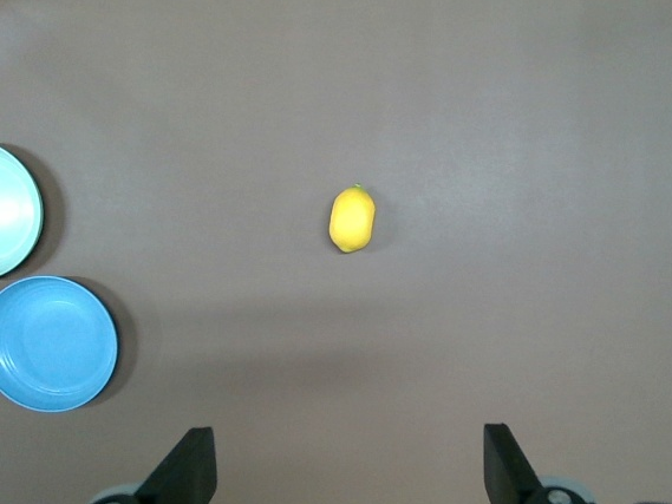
- For the gripper to line up with the lemon @ column 352, row 213, what vertical move in the gripper's frame is needed?
- 77 mm up.
- How much approach distance remains between the fingertips and the lemon @ column 352, row 213?
- 432 mm.
